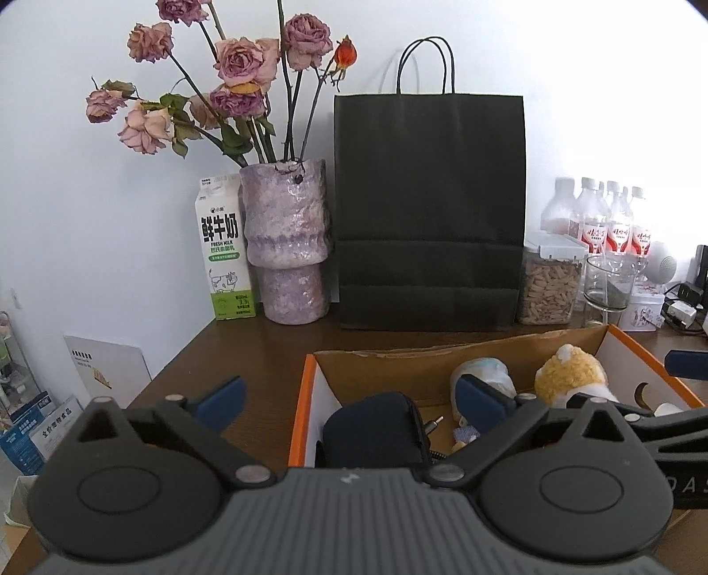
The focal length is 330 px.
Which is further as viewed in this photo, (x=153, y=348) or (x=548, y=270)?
(x=153, y=348)

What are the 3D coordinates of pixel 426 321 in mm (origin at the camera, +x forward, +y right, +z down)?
(458, 107, 36)

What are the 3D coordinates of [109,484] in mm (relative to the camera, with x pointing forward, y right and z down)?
(44, -48, 37)

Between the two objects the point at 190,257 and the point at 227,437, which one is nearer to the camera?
the point at 227,437

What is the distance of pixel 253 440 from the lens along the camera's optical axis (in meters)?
0.281

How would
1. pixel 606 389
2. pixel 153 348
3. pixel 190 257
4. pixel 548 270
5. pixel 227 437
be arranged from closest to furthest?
1. pixel 606 389
2. pixel 227 437
3. pixel 548 270
4. pixel 190 257
5. pixel 153 348

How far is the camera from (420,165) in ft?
1.294

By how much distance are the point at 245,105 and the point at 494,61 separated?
394 millimetres

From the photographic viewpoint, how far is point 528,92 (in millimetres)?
405

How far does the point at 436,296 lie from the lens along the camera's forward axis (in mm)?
444

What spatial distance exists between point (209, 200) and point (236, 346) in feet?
0.738

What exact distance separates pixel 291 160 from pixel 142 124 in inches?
8.03

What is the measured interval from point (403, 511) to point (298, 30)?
16.03 inches

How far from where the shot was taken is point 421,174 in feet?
1.304

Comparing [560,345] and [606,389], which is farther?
[560,345]

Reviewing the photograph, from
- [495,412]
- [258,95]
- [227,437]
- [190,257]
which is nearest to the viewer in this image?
[495,412]

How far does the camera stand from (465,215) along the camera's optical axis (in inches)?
15.82

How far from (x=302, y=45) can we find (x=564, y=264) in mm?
442

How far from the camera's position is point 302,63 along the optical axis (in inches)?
12.01

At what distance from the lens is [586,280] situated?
0.411m

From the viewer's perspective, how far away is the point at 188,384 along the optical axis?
0.361 meters

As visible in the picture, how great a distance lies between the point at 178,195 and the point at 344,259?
0.379 meters

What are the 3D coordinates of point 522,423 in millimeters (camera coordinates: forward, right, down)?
(75, 46, 34)
